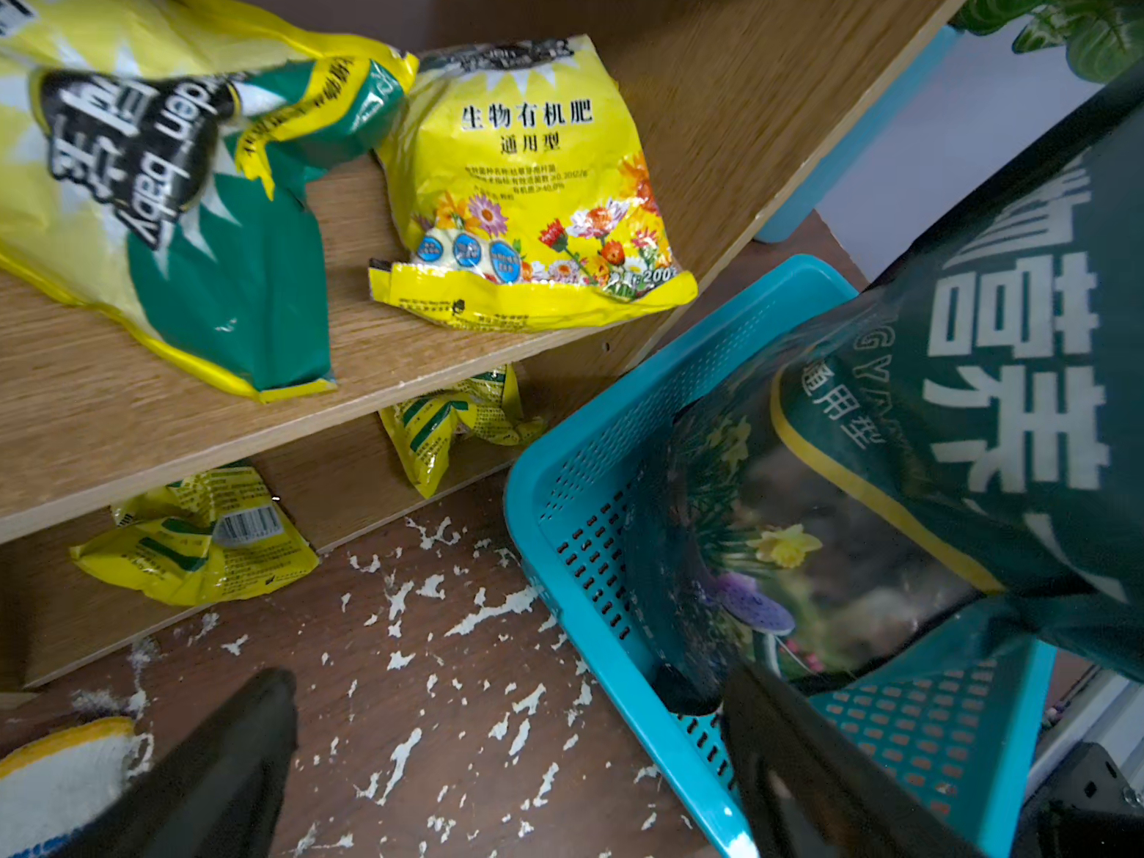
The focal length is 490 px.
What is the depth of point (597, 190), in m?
0.169
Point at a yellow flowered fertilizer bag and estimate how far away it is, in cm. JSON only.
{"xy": [528, 221], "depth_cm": 16.9}
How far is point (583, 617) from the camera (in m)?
0.208
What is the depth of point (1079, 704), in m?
0.386
